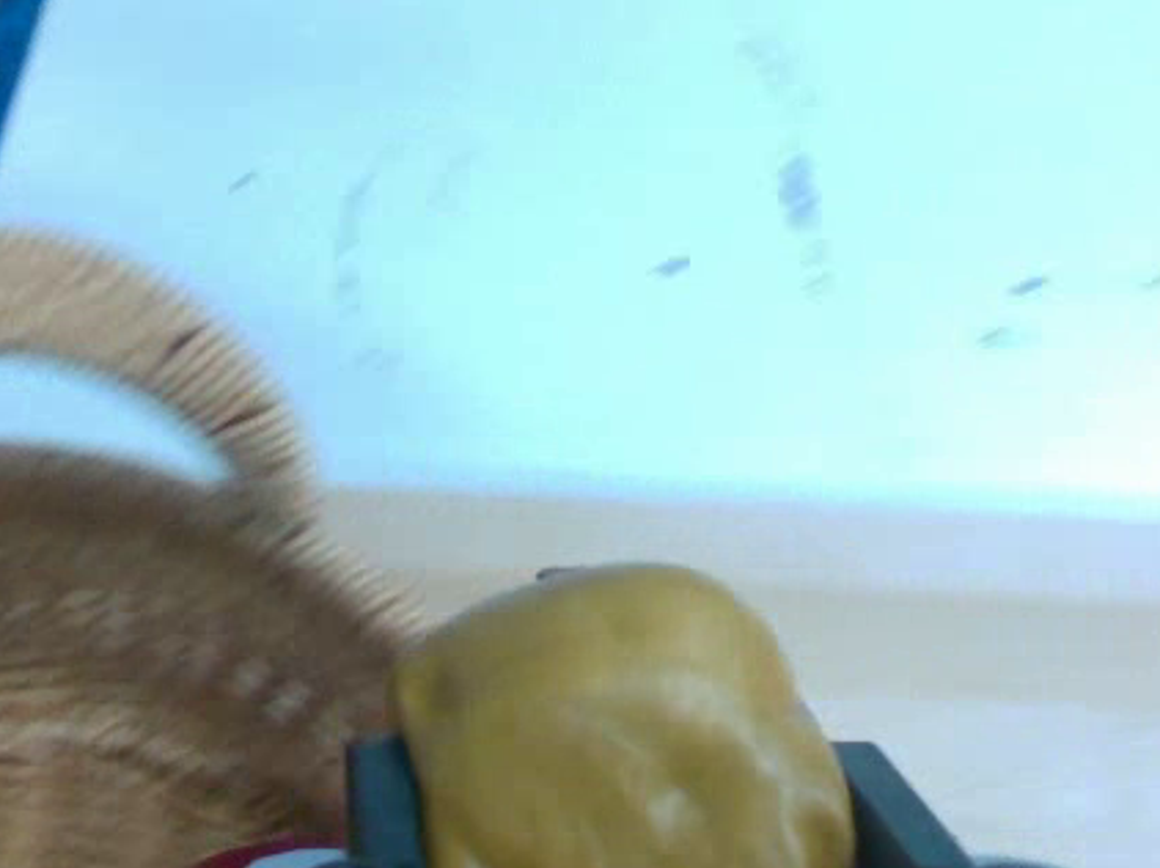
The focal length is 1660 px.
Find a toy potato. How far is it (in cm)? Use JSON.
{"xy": [636, 814], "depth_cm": 15.8}
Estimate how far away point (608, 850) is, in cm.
15.7
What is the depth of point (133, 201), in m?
0.45
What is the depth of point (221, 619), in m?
0.36
